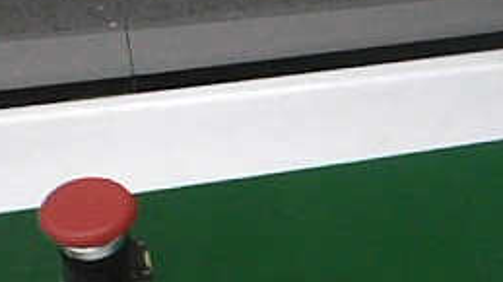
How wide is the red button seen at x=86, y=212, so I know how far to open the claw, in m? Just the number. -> 0.038
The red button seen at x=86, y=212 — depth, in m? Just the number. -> 0.376
